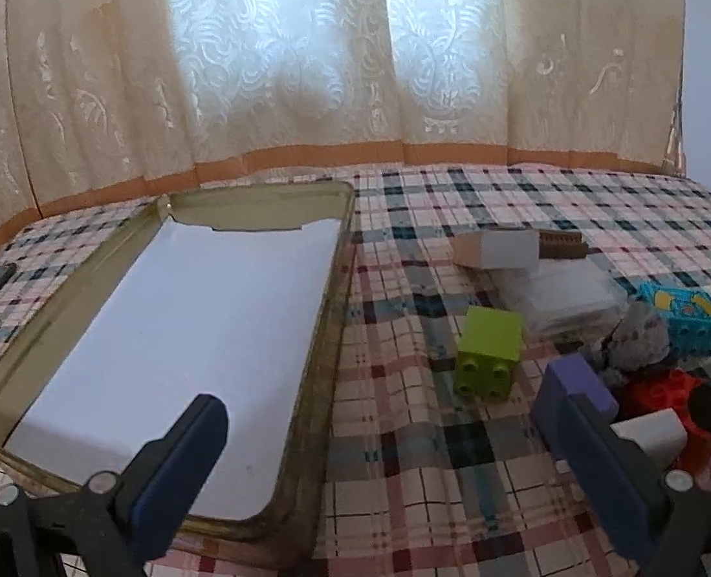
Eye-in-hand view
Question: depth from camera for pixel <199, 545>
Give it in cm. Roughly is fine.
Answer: 12

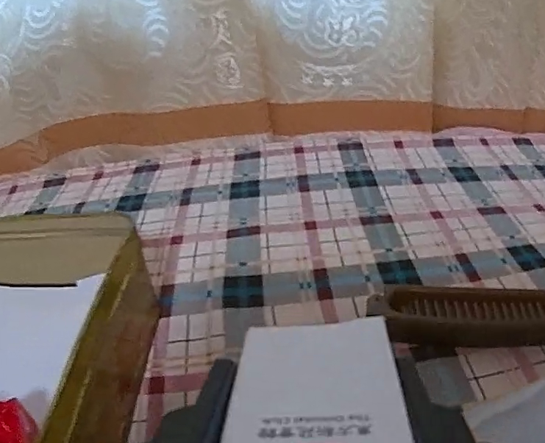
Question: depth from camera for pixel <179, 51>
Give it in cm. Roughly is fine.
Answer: 34

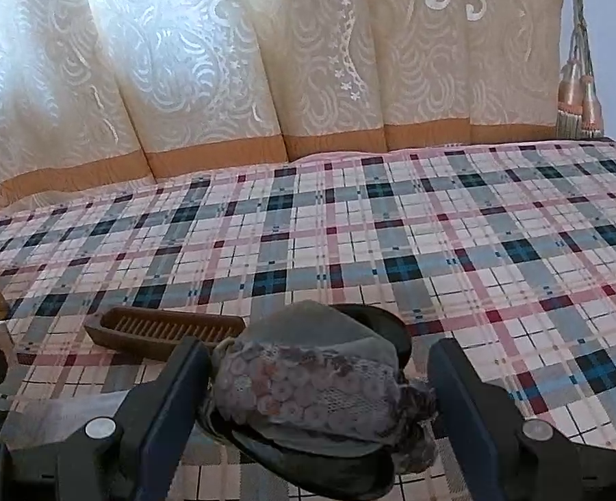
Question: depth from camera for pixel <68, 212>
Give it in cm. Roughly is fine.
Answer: 40

